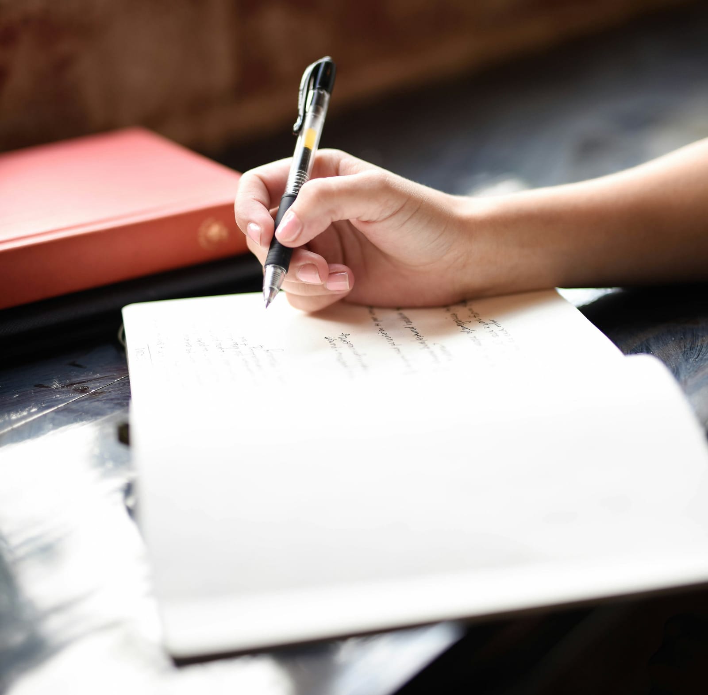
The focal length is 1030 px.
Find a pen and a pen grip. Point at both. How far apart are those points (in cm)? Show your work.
Pen: pixel (302, 161), depth ≈ 55.2 cm
Pen grip: pixel (275, 245), depth ≈ 52.7 cm
Difference across the image ≈ 4.9 cm
Depth difference = 55.2 − 52.7 = 2.5 cm
Distance = √(difference across the image² + depth difference²) = √(4.9² + 2.5²) = 5.5 cm
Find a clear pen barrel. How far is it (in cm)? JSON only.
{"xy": [308, 141], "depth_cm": 55.9}
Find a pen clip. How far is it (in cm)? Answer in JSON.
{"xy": [305, 93], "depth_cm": 57.6}
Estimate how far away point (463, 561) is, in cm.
39.4
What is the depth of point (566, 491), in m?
0.409
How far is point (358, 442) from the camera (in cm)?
42.3
